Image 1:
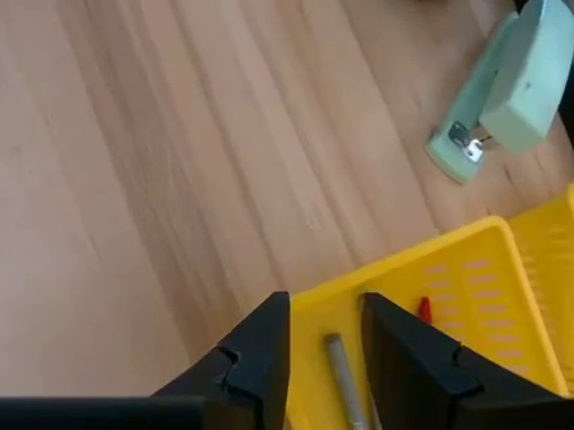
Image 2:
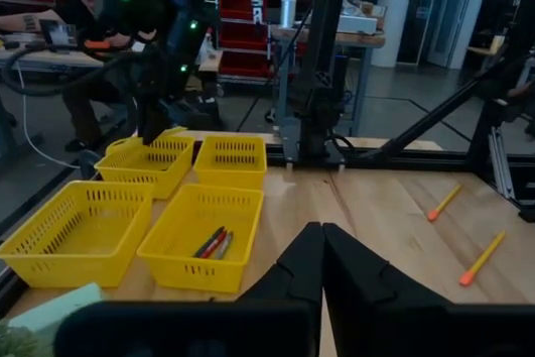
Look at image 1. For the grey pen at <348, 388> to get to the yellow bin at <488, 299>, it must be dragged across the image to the right.
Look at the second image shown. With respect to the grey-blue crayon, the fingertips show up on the right side of the frame.
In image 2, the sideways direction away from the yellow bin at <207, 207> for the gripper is right.
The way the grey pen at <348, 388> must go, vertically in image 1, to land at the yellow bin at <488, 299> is up.
